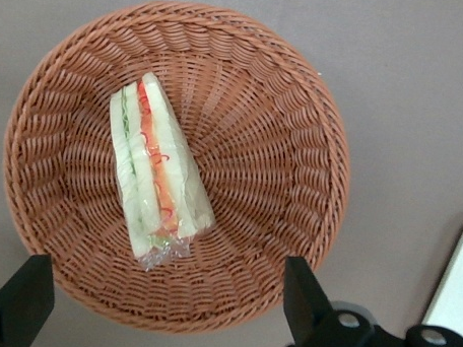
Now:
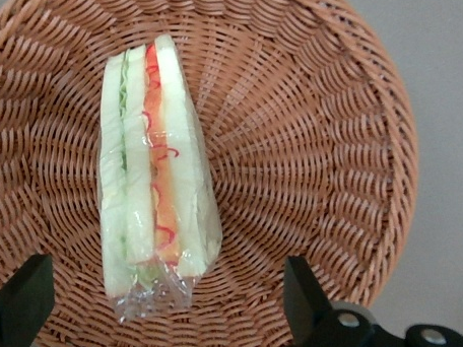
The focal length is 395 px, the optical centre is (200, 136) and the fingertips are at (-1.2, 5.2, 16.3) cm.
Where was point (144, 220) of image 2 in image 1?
[151, 204]
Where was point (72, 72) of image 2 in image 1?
[86, 109]
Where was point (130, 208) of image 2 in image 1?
[141, 198]
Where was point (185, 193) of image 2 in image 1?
[176, 183]
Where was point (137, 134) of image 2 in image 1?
[139, 148]
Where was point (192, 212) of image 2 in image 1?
[181, 195]
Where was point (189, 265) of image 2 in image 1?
[184, 229]
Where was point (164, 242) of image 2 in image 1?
[166, 217]
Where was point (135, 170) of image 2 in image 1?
[141, 173]
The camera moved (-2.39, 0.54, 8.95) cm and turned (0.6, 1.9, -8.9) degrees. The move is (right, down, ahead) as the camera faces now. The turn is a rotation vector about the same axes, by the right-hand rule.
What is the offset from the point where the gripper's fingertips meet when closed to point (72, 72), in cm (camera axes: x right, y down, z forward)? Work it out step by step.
Same point in image 1: (86, 109)
Lens distortion: small
Corrected for the turn = (86, 109) rotated by (-0.6, -1.9, 8.9) degrees = (77, 94)
Shift in y = 94 - 72 = 22 px
Pixels from centre = 94 - 136 = -42 px
Depth = (focal length · move down - pixels from centre · move ahead) / shift = (395 · 0.54 - (-42) · 8.95) / 22 = (213.3 - (-375.9)) / 22 = 589.2 / 22 = 26.8 cm
Right of the camera = (x - centre x) · depth / focal length = (72 - 200) · 26.8 / 395 = -8.7 cm
Down from the camera = (y - centre y) · depth / focal length = (72 - 136) · 26.8 / 395 = -4.3 cm
From the fingertips = (right, down, depth) - fingertips = (-8.7, -4.3, 26.8) - (-1.2, 5.2, 16.3) = (-7.5, -9.5, 10.5) cm
Between the fingers? no
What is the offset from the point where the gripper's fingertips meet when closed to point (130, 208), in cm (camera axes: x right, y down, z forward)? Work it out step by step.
Same point in image 1: (141, 198)
Lens distortion: small, but the point shifts too little to triangulate reliably
Depth ≈ 18.1 cm
Right of the camera = (x - centre x) · depth / focal length = (130 - 200) · 18.1 / 395 = -3.2 cm
Down from the camera = (y - centre y) · depth / focal length = (208 - 136) · 18.1 / 395 = 3.3 cm
From the fingertips = (right, down, depth) - fingertips = (-3.2, 3.3, 18.1) - (-1.2, 5.2, 16.3) = (-2.0, -1.9, 1.8) cm
Between the fingers? no
